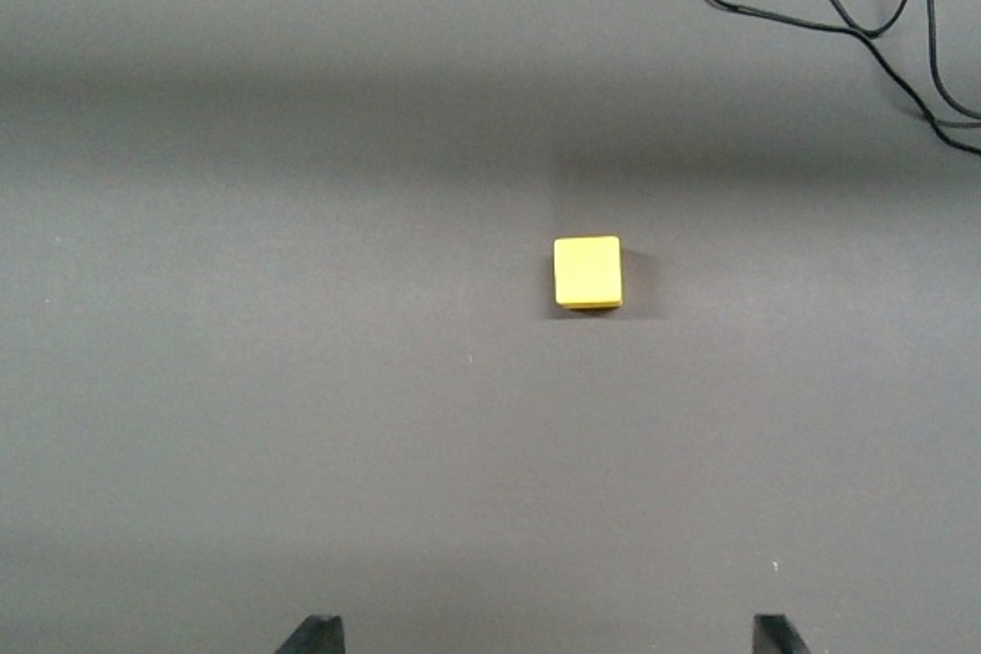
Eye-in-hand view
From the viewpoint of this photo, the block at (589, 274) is 54 centimeters away.
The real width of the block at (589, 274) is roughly 5 centimeters.
